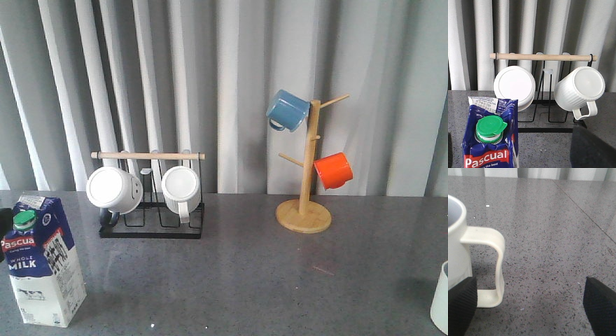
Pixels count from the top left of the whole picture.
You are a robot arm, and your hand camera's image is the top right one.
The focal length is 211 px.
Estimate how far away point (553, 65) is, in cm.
64.8
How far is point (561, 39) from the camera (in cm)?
59.6
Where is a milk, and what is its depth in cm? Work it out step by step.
Location: (492, 164)
Edges: (462, 149), (518, 149)
Span in the image = 518 - 462 = 56 px
True span ≈ 6.1 cm
Distance = focal length · true span / span in the image = 211 · 6.1 / 56 = 23.0 cm
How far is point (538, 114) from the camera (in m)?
0.570
